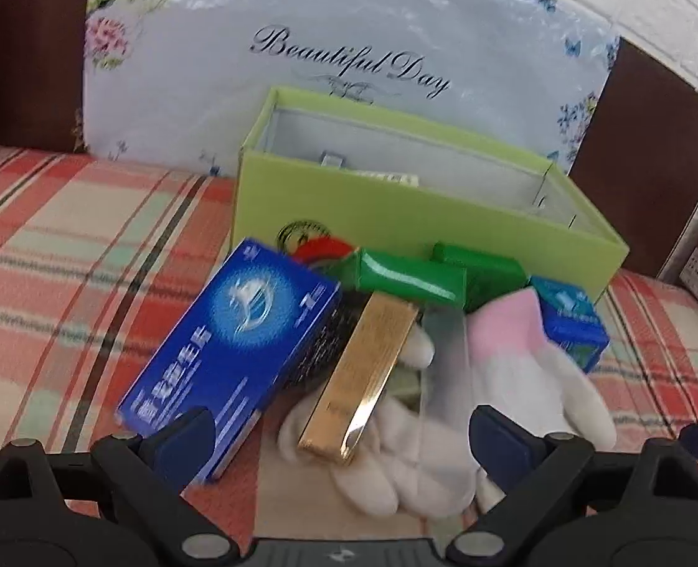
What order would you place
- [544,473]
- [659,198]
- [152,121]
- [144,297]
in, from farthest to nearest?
[659,198]
[152,121]
[144,297]
[544,473]

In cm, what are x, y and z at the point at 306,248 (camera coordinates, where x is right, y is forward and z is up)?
(-2.6, 27.9, 2.1)

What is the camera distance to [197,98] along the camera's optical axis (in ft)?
1.208

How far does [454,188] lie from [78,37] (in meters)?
0.379

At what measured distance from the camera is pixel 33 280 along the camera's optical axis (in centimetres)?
24.1

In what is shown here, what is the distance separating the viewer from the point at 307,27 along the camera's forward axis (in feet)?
1.106

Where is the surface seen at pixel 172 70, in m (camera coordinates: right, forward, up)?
(-0.151, 0.349, 0.185)

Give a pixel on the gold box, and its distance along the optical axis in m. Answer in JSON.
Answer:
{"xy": [360, 376], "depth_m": 0.200}

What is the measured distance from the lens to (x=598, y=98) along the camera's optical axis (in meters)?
0.378

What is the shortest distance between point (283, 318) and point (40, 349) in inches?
5.45

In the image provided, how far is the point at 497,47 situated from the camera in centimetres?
35.1

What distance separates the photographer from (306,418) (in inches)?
8.24

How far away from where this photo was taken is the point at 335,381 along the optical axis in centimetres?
19.8

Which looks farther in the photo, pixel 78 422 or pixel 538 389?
pixel 538 389

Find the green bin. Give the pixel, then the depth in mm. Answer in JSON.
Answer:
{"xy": [410, 214], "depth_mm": 272}

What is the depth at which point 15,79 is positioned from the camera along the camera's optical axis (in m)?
0.331

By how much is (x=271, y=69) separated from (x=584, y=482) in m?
0.373

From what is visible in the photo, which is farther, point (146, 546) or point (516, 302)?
point (516, 302)
